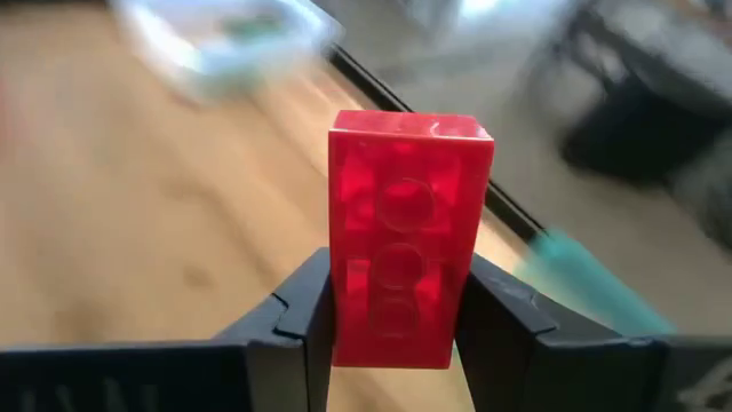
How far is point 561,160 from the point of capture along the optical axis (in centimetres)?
214.6

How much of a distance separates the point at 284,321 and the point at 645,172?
8.358ft

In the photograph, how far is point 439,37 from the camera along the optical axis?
2.760 m

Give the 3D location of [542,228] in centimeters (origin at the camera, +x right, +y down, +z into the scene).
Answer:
(18.4, 2.6, 37.9)

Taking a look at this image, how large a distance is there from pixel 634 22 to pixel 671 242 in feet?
4.425

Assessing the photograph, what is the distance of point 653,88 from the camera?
5.687ft

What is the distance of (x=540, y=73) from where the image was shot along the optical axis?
2733 millimetres

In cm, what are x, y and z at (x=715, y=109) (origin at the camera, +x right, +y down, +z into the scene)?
(166.4, -44.1, 173.9)

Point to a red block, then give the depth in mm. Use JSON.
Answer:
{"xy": [407, 234], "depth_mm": 81}

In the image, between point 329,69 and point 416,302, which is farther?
point 329,69

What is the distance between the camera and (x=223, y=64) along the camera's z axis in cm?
33.3

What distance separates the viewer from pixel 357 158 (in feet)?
0.245

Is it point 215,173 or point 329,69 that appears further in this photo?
point 329,69

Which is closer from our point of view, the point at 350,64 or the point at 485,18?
the point at 350,64

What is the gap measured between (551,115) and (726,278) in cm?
129.0

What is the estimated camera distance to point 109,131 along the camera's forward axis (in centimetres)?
31.1

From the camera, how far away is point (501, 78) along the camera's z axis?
2.616 m

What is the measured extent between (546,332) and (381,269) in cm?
3.5
